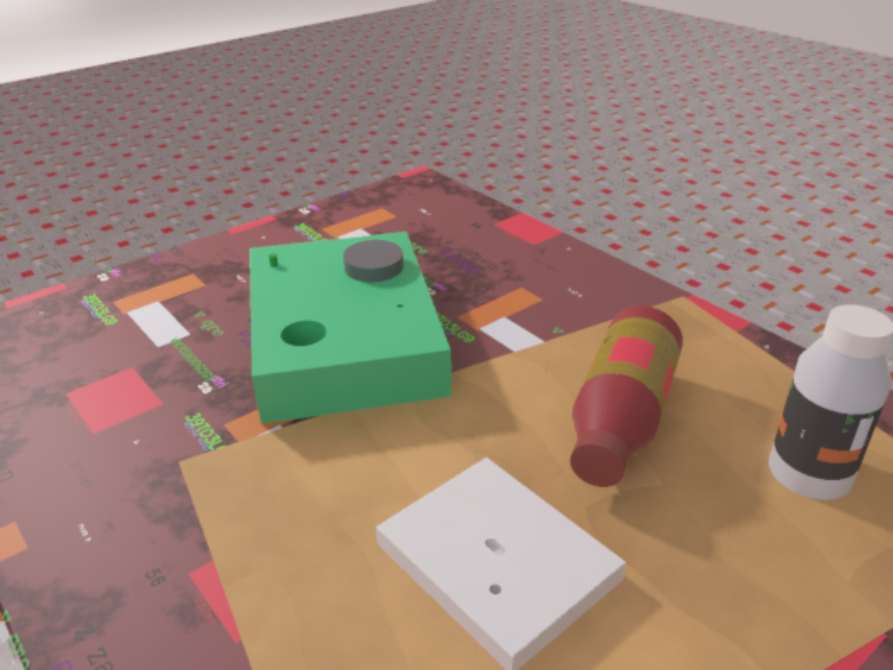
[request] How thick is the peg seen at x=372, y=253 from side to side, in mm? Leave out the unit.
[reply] 44
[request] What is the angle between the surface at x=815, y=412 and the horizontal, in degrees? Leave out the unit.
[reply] 90
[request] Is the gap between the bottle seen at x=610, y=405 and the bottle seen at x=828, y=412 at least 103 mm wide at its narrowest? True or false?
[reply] False.
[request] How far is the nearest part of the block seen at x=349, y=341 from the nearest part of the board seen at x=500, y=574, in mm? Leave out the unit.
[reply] 75
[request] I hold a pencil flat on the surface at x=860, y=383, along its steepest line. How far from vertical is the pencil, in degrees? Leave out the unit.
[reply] 26
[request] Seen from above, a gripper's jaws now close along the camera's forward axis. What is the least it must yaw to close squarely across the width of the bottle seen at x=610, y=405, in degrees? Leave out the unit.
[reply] 67
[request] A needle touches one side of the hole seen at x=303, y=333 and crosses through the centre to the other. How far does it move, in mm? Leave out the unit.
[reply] 30
